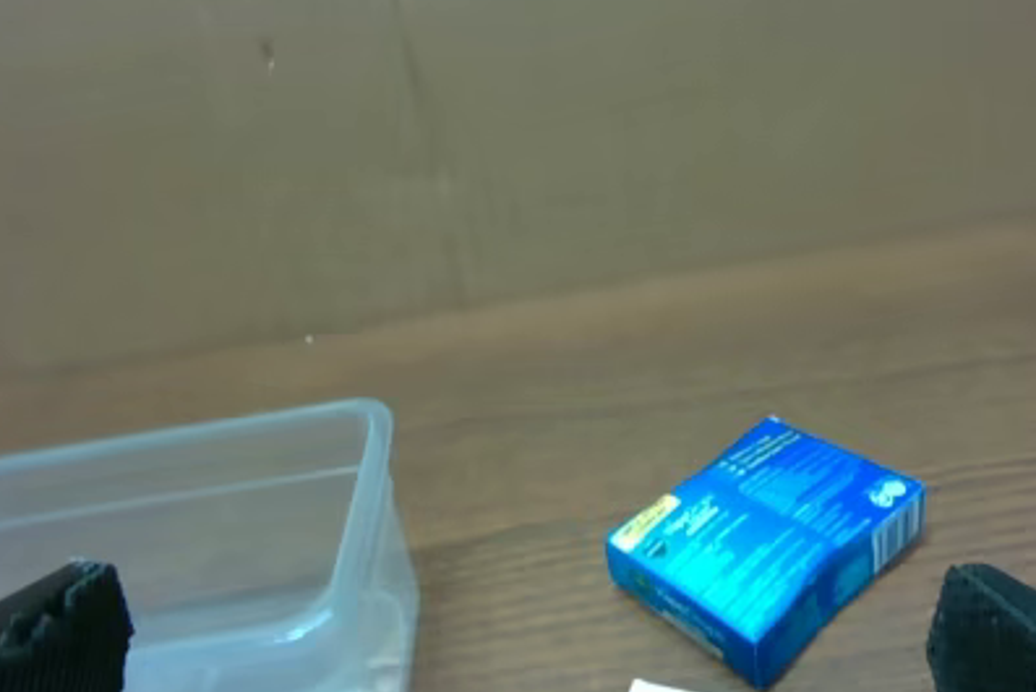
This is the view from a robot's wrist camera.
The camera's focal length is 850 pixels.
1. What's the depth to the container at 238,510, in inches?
15.5 in.
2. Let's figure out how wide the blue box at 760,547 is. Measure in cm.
7.7 cm.
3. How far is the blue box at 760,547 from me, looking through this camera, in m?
0.339 m.
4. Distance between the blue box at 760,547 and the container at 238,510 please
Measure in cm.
23.3 cm.
